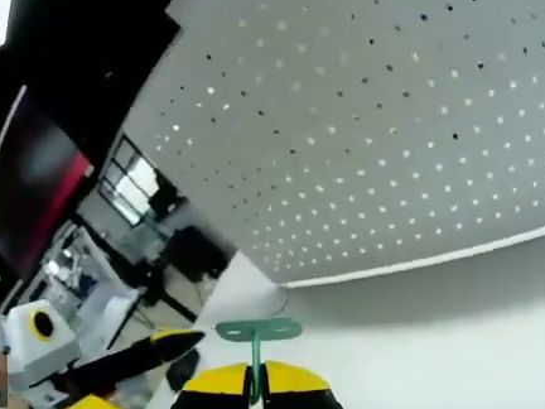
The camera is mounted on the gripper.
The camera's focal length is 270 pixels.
Work out whether pixel (256, 312) or pixel (312, 99) is the more distant one.
=> Pixel (256, 312).
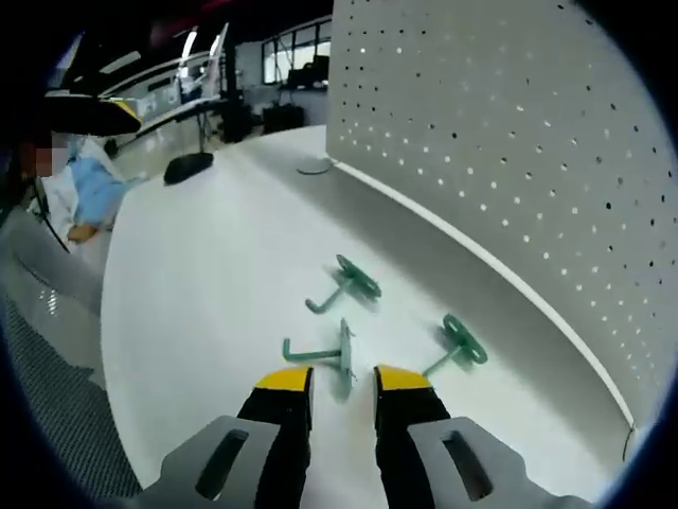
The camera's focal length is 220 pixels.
Work out whether pixel (360, 340) or pixel (448, 278) is the more distant one.
=> Pixel (448, 278).
